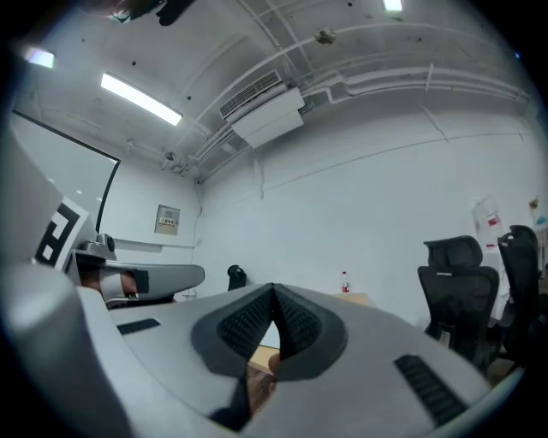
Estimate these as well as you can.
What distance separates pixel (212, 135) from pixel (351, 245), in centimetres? Approximately 260 cm.
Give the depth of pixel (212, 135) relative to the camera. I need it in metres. Close to 1.86 m.
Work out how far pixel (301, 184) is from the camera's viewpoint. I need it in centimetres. Around 158 cm.
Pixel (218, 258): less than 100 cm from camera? No
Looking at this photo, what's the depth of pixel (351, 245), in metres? Its depth is about 1.16 m.
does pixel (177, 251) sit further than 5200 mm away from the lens No
